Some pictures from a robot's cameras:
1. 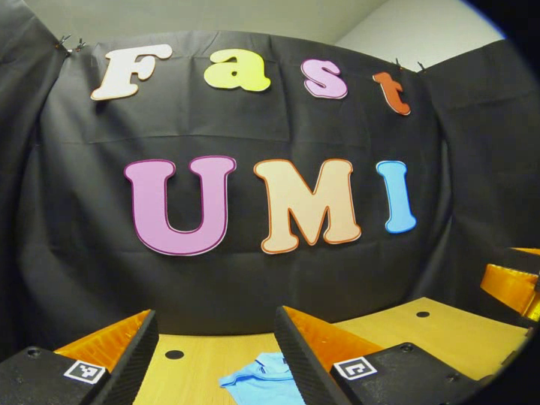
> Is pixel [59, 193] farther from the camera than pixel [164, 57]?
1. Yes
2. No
2
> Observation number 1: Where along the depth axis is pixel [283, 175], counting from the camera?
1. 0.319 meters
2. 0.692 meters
2
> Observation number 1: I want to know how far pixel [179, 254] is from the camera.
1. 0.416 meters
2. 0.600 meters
2
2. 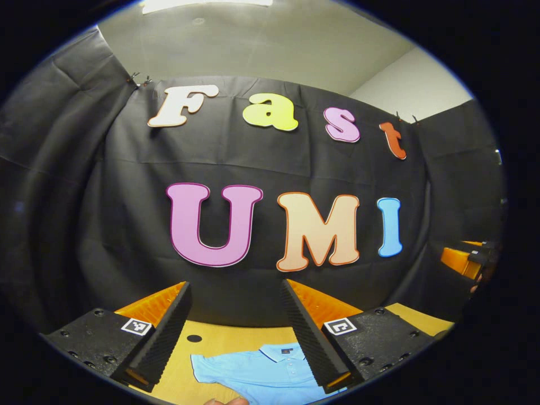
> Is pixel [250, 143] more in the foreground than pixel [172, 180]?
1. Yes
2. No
2
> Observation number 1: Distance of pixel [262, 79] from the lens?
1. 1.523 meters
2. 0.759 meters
2
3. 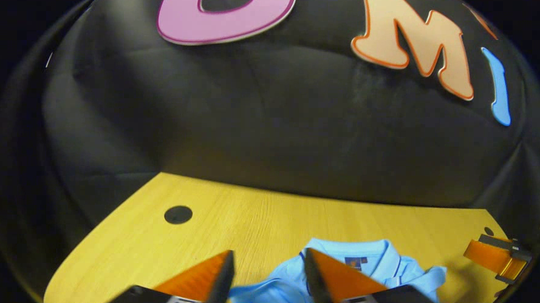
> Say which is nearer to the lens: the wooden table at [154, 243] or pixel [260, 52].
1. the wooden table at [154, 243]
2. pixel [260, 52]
1
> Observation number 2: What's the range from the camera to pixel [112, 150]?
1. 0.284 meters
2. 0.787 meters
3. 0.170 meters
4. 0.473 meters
4
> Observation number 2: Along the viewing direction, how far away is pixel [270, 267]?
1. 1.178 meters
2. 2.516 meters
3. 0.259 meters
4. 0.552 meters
4
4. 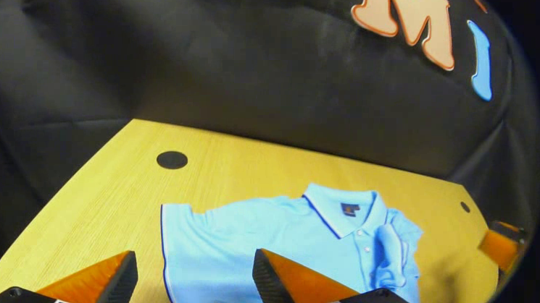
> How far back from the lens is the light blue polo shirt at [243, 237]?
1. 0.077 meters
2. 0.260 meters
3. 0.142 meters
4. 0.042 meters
2
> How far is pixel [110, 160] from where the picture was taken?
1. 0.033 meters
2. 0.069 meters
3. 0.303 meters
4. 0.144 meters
3
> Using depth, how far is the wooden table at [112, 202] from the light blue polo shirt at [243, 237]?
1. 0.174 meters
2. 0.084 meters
1
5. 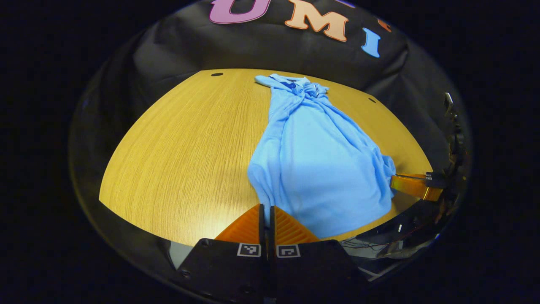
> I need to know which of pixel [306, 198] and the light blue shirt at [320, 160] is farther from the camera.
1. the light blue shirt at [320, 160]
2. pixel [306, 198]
1
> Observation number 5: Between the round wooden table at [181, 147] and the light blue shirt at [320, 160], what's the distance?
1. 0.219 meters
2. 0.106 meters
1
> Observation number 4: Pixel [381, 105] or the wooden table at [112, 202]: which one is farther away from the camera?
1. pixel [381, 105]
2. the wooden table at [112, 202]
1
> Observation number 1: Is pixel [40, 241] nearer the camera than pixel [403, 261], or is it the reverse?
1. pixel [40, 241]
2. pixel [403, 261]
1
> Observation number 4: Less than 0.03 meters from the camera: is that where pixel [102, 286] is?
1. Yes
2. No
2
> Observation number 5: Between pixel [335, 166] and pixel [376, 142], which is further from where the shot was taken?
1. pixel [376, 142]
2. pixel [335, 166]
1
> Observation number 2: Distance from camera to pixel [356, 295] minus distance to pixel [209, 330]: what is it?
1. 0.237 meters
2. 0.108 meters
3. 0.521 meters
2
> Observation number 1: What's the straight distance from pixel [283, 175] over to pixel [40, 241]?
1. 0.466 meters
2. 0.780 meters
2
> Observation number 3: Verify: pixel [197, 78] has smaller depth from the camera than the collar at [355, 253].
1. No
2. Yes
1
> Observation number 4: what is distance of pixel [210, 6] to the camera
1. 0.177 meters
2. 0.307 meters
2
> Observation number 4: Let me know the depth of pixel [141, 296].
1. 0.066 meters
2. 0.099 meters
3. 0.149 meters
3
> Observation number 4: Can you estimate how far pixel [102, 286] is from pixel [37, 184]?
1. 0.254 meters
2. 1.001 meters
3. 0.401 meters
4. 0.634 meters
4
